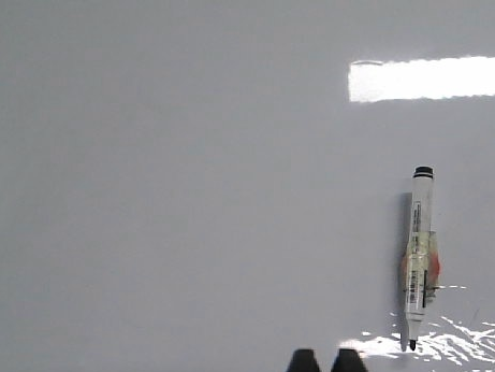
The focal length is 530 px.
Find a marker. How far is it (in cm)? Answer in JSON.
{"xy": [422, 194], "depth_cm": 39.9}
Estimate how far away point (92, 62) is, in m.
0.444
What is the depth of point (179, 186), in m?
0.421
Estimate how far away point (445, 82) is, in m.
0.451
